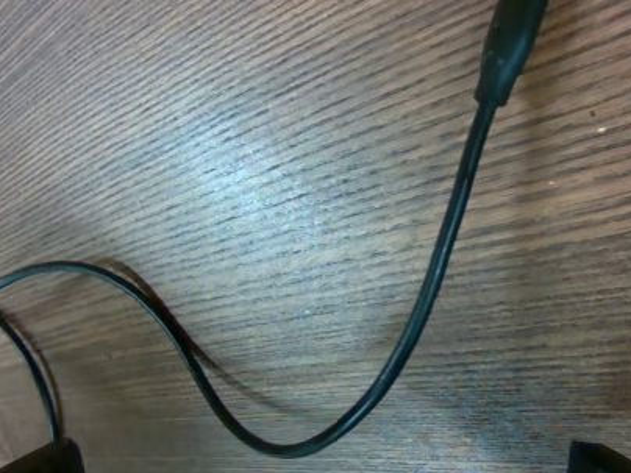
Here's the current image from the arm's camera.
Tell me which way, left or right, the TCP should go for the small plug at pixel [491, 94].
right
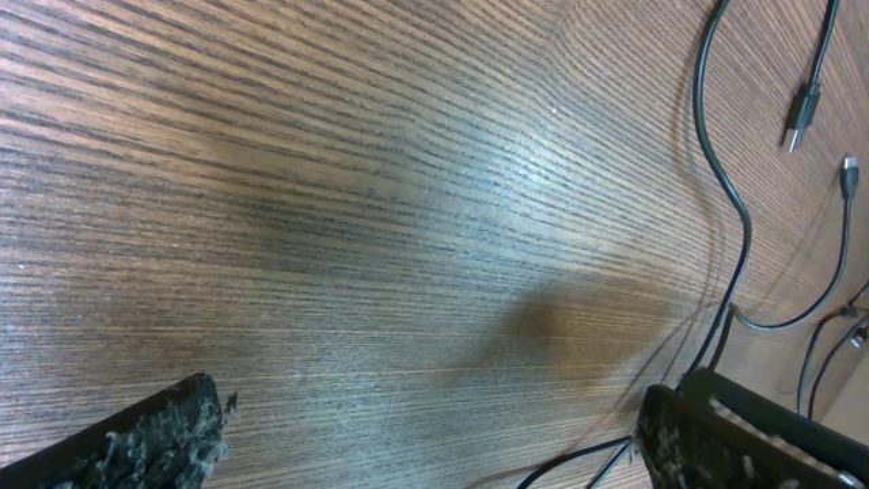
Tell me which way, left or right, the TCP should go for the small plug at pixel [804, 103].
right
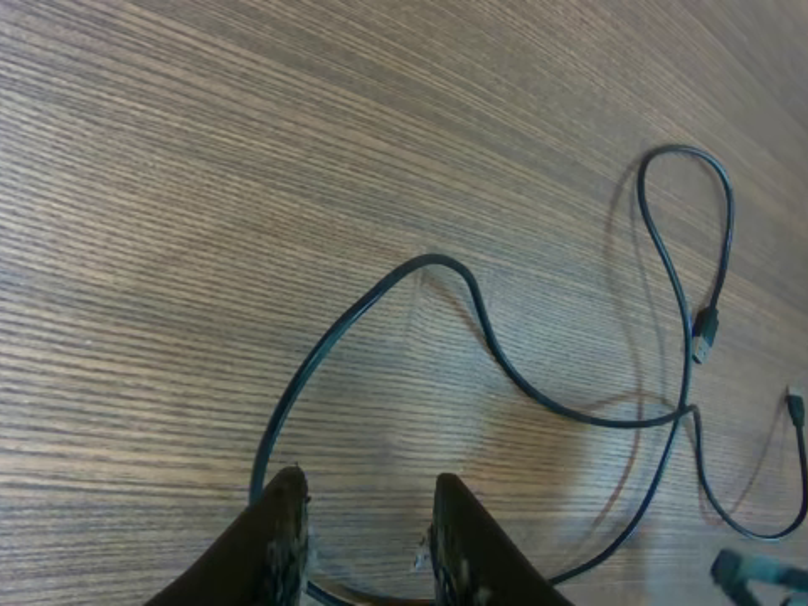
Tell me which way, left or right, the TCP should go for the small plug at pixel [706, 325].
right
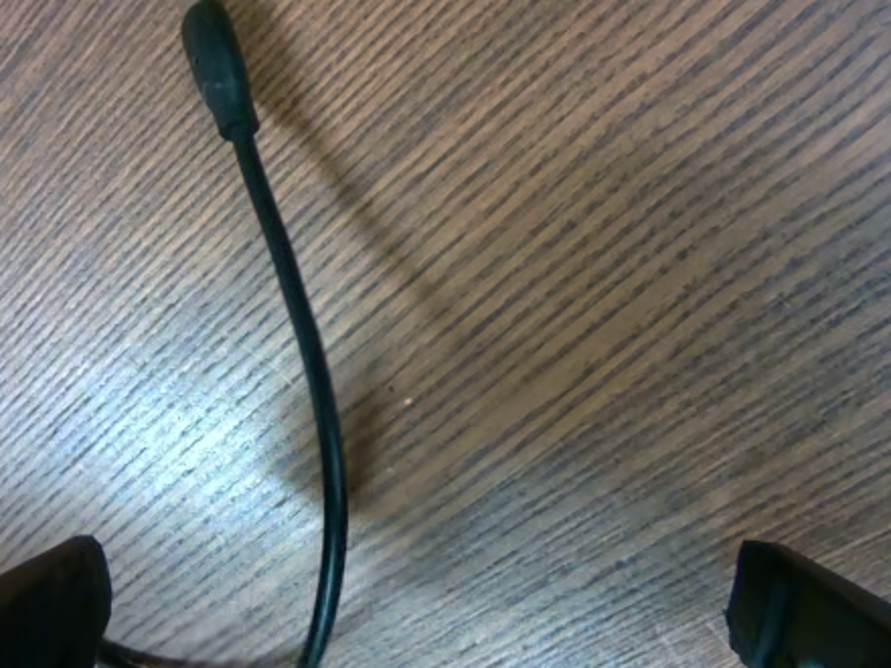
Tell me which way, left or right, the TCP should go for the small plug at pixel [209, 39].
left
